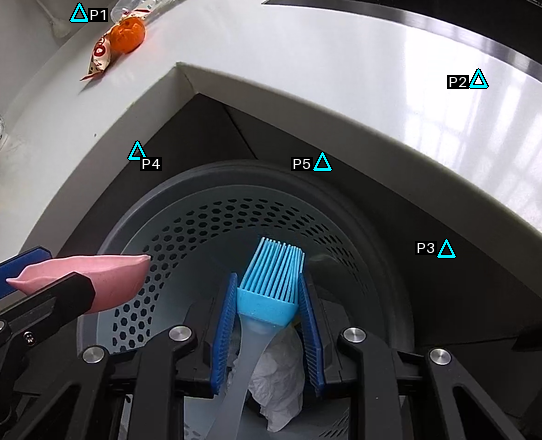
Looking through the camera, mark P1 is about 44 centimetres away.
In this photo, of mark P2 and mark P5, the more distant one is mark P5.
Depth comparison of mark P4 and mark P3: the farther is mark P4.
